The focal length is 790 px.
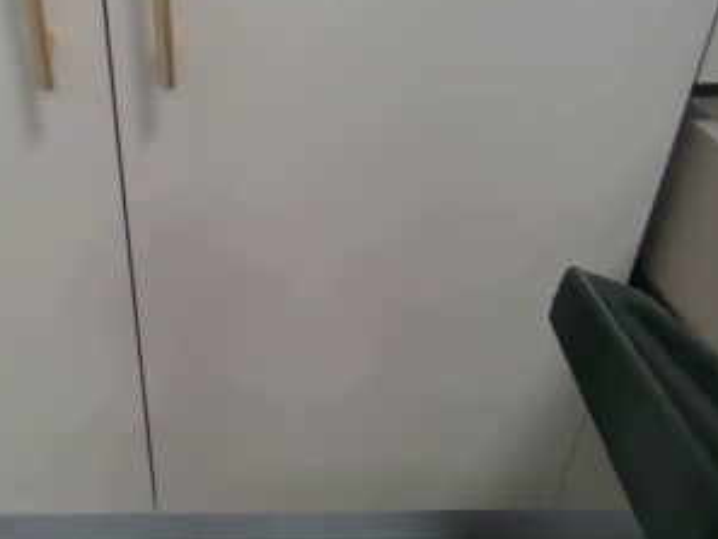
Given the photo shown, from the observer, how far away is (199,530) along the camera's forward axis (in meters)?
0.842

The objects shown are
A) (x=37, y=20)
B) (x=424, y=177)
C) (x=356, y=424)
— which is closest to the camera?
(x=37, y=20)

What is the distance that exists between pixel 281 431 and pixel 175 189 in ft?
0.876

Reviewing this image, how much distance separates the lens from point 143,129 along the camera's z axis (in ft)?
1.840

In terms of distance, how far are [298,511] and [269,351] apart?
21.2 cm

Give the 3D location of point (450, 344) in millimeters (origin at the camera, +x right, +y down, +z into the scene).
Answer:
(77, 66, 710)

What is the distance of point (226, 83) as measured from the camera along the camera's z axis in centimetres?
55.4

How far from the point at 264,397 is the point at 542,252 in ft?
0.865

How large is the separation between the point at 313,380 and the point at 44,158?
0.302m

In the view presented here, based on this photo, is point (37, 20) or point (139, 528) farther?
point (139, 528)

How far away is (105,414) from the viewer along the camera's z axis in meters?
0.695

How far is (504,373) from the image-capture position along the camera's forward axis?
0.739 metres

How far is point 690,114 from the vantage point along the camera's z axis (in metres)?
0.654

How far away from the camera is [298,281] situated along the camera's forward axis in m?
0.651

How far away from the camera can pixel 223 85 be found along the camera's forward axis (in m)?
0.554

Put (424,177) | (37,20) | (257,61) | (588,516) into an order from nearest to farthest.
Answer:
(37,20) → (257,61) → (424,177) → (588,516)

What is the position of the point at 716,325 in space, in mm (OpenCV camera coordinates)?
(253, 42, 627)

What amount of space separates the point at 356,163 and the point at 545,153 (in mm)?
138

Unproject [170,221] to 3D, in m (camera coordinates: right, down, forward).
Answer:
(-0.144, -0.038, 0.602)

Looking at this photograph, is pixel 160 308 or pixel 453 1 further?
pixel 160 308

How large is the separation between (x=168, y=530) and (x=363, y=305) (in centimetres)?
36.9

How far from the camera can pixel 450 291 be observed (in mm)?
679

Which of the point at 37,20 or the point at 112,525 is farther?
the point at 112,525
